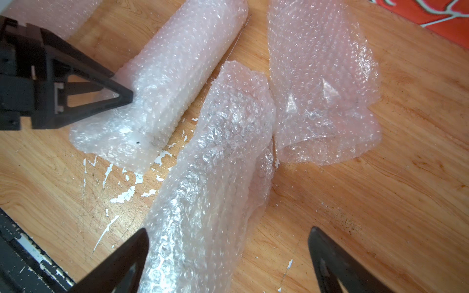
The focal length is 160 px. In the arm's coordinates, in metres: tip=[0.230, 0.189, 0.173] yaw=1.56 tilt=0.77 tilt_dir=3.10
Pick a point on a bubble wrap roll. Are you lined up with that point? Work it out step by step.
Bubble wrap roll: pixel (127, 133)
Where the gripper would land if it went straight down: (227, 213)
Offset right in the picture ≈ -0.134 m
Offset up in the picture ≈ 0.096 m
Picture right, in the arm's axes = (cos(yaw), sin(yaw)) = (cos(1.56), sin(1.56)) = (0.011, 1.000)
Picture up, in the arm's axes = (-sin(yaw), cos(yaw)) = (-1.000, 0.011)
Move = offset right · picture right + offset up · picture up = -0.134 · (0.011, 1.000) + 0.096 · (-1.000, 0.011) = (-0.097, -0.133) m
Target = tip + move = (0.230, 0.189) + (-0.097, -0.133) = (0.133, 0.056) m
Length of the move = √((-0.097)² + (-0.133)²) = 0.165 m
Lined up (within 0.02 m)? 0.165 ≥ 0.02, so no
